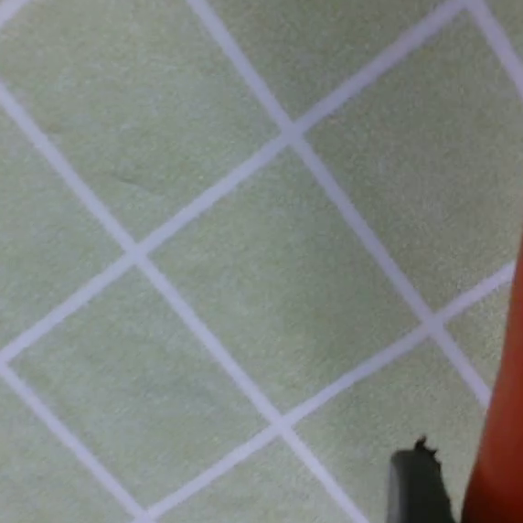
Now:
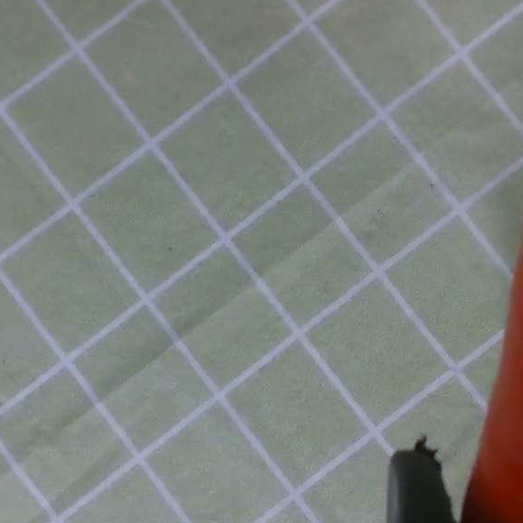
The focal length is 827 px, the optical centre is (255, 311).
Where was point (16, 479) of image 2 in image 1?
out of view
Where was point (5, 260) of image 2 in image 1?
out of view
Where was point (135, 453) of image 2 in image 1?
out of view
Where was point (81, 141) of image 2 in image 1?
out of view
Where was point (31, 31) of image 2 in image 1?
out of view
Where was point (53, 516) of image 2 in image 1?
out of view
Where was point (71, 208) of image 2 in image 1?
out of view
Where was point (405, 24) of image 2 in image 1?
out of view
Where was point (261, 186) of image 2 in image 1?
out of view
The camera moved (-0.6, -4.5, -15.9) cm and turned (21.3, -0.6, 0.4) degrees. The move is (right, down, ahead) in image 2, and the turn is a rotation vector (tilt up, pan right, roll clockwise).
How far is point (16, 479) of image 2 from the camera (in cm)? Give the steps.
Same point in image 1: out of view, so can't triangulate
Estimated depth ≈ 32.5 cm
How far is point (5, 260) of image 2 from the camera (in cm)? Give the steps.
Same point in image 1: out of view, so can't triangulate
Estimated depth ≈ 33.2 cm
